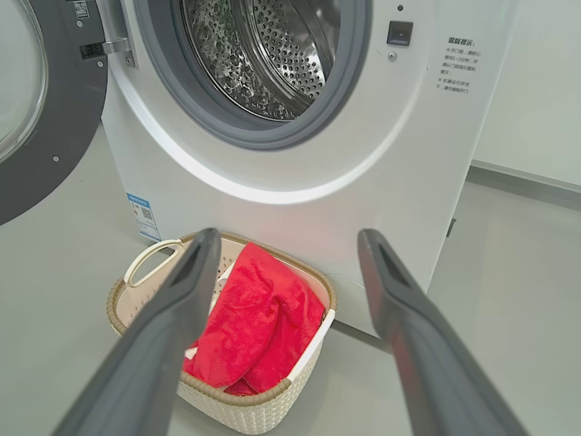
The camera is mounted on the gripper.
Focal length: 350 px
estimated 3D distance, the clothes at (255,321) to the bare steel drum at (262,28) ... 61 cm
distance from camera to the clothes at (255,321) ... 47 cm
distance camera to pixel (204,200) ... 56 cm
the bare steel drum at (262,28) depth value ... 75 cm
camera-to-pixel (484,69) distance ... 31 cm
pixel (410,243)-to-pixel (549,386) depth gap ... 9 cm
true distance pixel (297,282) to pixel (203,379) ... 18 cm
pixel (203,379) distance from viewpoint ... 41 cm
